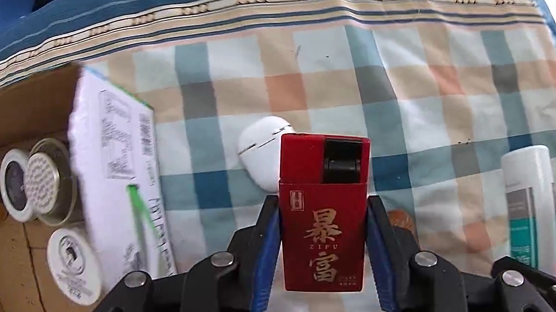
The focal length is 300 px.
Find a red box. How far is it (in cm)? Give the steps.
Pixel: (323, 171)
Edge pixels: (280, 211), (364, 215)
Size in the image = √((364 − 280)² + (215 − 211)²) = 84 px
Physical size ≈ 3.2 cm
Depth = focal length × physical size / size in the image = 300 × 3.2 / 84 = 11.4 cm
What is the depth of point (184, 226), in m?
0.211
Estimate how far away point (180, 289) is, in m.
0.068
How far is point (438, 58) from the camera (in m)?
0.252
